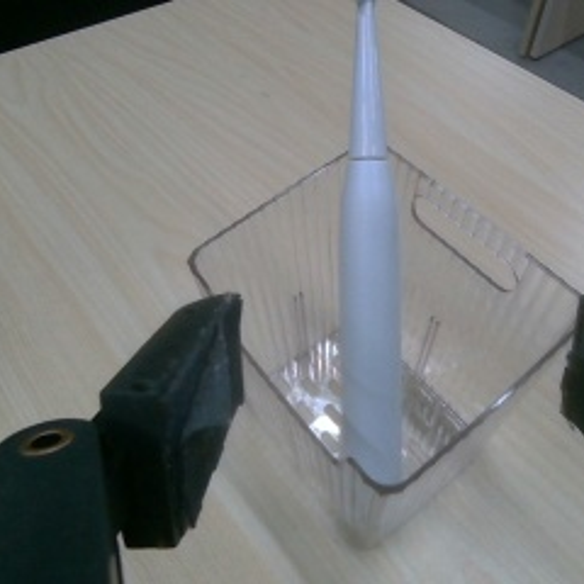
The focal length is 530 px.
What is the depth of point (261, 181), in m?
0.368
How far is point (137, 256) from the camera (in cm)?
32.3
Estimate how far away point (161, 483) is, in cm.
6.7
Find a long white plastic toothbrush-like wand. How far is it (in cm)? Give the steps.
Pixel: (371, 239)
Edges: (341, 242), (397, 241)
Apparent span = sqrt((397 - 341)**2 + (242 - 241)**2) = 56 px
Real span ~ 2.1 cm
Distance from the camera = focal length * real span / apparent span = 530 * 2.1 / 56 = 19.9 cm
